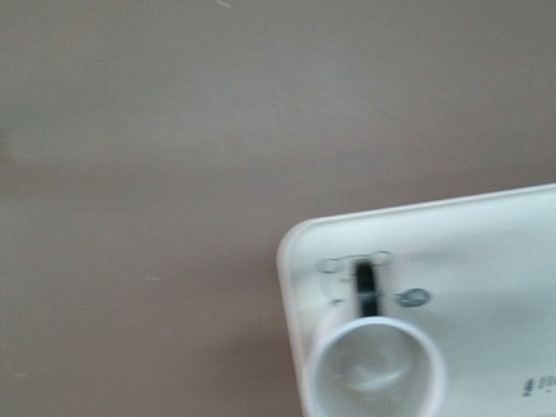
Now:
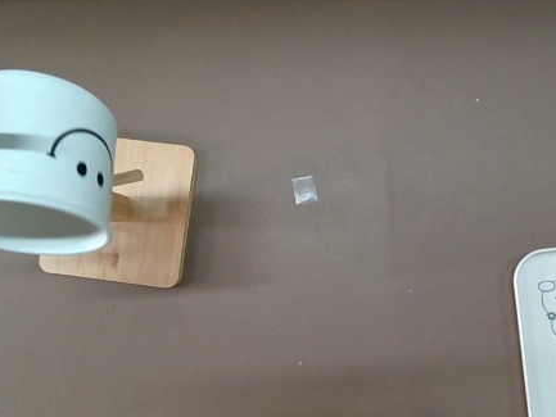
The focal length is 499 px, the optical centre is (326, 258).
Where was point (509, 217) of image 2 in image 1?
[277, 174]
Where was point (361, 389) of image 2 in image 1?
[101, 403]
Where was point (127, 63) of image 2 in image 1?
out of view
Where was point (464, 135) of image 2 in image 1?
[209, 58]
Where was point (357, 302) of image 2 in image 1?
[84, 295]
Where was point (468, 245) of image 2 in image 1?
[223, 215]
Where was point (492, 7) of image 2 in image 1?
out of view
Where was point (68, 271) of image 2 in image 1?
out of view
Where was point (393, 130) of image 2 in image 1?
[109, 54]
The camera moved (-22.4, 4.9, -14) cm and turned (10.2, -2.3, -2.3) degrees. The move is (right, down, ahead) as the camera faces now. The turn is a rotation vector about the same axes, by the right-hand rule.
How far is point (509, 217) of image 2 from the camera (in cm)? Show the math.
Same point in image 1: (277, 174)
Lens distortion: small
Corrected for the turn = (277, 174) rotated by (-10.2, 2.3, 2.3) degrees = (299, 262)
Disparity in x = 299 - 509 = -210 px
Pixels from centre = 299 - 326 = -27 px
Depth = (focal length × move right - pixels from centre × move ahead) / disparity = (499 × (-22.4) - (-27) × (-14)) / (-210) = (-11177.6 - 378) / (-210) = -11555.6 / (-210) = 55.0 cm
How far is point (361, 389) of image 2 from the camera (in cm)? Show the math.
Same point in image 1: (101, 403)
Lens distortion: small
Corrected for the turn = (101, 403) rotated by (-10.2, 2.3, 2.3) degrees = (102, 492)
Disparity in x = 102 - 361 = -259 px
Pixels from centre = 102 - 326 = -224 px
Depth = (focal length × move right - pixels from centre × move ahead) / disparity = (499 × (-22.4) - (-224) × (-14)) / (-259) = (-11177.6 - 3136) / (-259) = -14313.6 / (-259) = 55.3 cm
